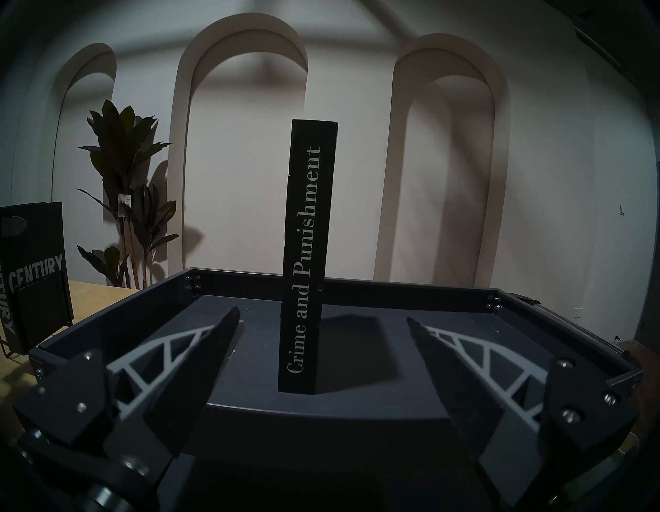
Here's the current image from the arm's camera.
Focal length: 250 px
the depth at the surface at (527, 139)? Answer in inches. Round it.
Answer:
55 inches.
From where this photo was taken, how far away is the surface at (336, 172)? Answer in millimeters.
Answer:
1429 millimeters.
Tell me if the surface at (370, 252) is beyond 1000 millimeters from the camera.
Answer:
Yes.
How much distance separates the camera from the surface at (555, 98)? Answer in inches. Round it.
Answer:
53 inches.
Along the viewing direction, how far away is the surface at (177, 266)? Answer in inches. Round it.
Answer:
64 inches.
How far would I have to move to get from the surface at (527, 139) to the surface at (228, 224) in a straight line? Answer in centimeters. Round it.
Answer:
205 centimeters.
